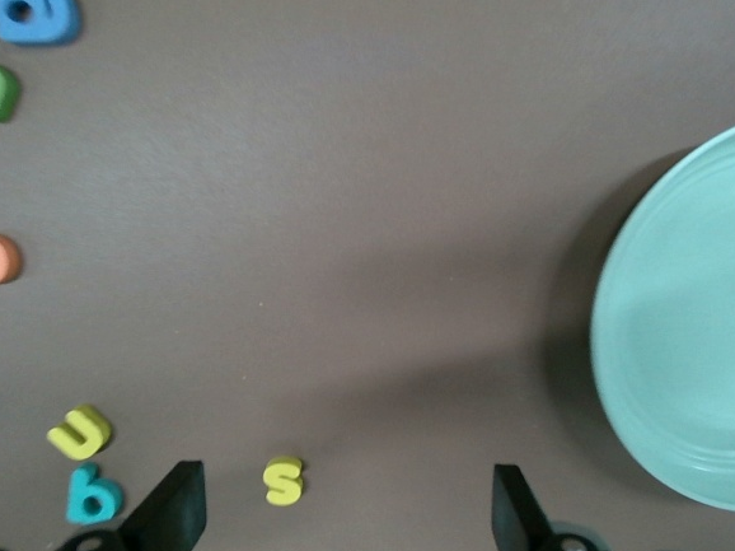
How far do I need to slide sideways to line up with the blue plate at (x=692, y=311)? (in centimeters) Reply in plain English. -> With respect to the gripper tips, the lateral displacement of the blue plate at (x=692, y=311) is 16.8 cm to the right.
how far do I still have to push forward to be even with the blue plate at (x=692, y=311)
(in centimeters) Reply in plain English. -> Along the tool axis, the blue plate at (x=692, y=311) sits beyond the tool tip by 9.0 cm.
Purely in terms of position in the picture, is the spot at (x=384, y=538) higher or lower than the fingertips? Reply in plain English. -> The spot at (x=384, y=538) is lower in the picture.
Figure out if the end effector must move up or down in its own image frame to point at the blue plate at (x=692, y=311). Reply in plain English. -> In the camera picture, the vertical way to aim at the blue plate at (x=692, y=311) is up.
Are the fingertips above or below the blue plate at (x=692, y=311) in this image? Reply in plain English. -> In the image, the fingertips are below the blue plate at (x=692, y=311).
